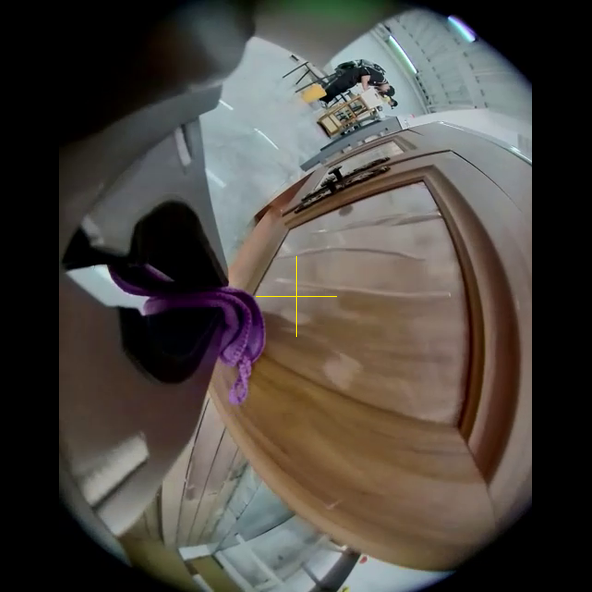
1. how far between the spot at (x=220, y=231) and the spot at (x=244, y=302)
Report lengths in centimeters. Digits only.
59.7
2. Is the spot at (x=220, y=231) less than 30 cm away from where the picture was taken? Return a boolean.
false
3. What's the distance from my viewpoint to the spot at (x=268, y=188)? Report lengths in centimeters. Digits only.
68.7
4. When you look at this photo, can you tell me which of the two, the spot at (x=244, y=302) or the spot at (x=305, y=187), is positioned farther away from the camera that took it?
spot at (x=305, y=187)
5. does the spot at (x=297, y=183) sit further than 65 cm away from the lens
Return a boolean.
false
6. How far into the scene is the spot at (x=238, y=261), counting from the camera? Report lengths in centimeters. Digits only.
47.6
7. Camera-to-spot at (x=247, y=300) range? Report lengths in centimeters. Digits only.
10.6
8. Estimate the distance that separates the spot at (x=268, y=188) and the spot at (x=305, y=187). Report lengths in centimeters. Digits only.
56.9
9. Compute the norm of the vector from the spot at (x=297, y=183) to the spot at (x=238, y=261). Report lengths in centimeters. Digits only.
36.1
